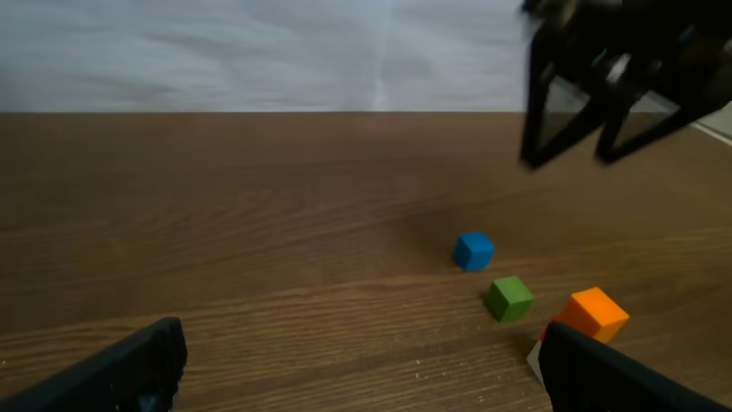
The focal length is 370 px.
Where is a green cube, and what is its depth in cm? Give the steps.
Pixel: (508, 298)
Endpoints: (492, 283), (523, 315)
Apparent size = √((523 − 492)² + (315 − 283)²) = 45 px
Actual size ≈ 3.7 cm
Distance from the camera = focal length × actual size / apparent size = 370 × 3.7 / 45 = 30.4 cm
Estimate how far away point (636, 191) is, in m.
0.544
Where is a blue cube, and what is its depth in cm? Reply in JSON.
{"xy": [474, 251], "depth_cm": 35.4}
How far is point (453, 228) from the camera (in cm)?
41.9
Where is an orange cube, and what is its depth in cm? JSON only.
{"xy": [594, 314], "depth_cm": 24.4}
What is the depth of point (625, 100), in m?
0.200
